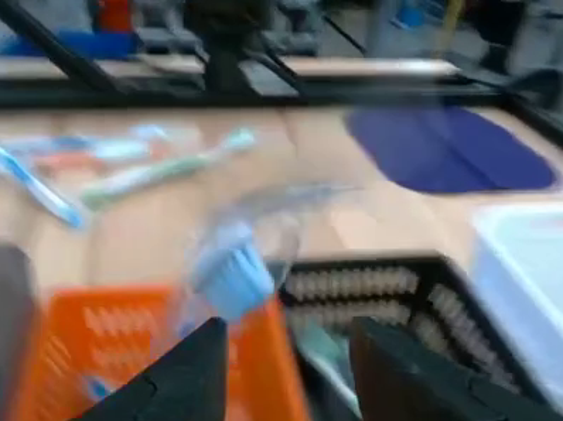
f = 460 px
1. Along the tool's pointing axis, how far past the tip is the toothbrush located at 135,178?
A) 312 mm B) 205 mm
A)
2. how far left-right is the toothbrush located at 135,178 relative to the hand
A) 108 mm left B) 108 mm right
A)
